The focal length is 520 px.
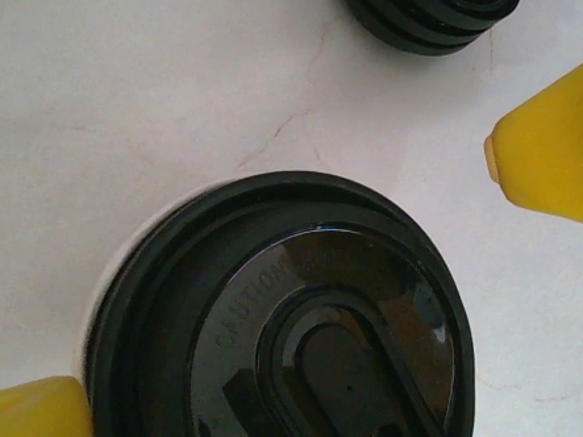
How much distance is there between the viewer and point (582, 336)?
278 mm

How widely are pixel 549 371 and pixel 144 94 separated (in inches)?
9.56

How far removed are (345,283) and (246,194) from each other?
2.8cm

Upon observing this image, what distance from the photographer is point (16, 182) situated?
0.19m

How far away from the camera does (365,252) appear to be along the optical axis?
108 mm

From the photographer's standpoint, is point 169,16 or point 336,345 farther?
point 169,16

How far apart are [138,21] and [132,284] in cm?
14.7

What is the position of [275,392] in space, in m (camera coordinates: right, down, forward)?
(-0.003, 0.031, 0.092)

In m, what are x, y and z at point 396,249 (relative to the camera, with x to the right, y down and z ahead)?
(0.023, 0.007, 0.112)

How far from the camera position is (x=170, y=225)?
106mm

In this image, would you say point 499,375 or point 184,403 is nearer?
point 184,403

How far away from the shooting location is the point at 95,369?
98 mm

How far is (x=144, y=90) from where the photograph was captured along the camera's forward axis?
0.688ft

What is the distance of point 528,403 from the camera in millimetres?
258

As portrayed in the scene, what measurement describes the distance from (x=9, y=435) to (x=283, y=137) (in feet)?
0.55

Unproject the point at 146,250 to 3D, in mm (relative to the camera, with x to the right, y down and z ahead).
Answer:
(-28, 6, 104)

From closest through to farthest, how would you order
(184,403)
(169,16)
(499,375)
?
(184,403) → (169,16) → (499,375)

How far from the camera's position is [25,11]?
198 millimetres

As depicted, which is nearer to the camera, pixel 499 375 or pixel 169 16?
pixel 169 16

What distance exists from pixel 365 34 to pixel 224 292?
194mm

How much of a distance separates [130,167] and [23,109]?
0.136 ft

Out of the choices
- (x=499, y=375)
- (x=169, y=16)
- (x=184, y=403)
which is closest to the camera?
(x=184, y=403)

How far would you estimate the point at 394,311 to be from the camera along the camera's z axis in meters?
0.11
